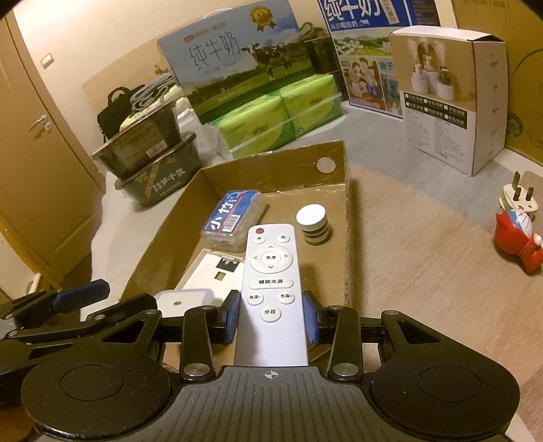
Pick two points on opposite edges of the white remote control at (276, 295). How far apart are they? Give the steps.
Physical size ~ 3.3 cm
Edge pixels: (241, 295), (301, 295)
Size in pixels = 301 - 241 = 60 px
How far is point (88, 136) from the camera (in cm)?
118.2
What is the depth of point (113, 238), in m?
0.48
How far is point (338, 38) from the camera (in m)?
0.39
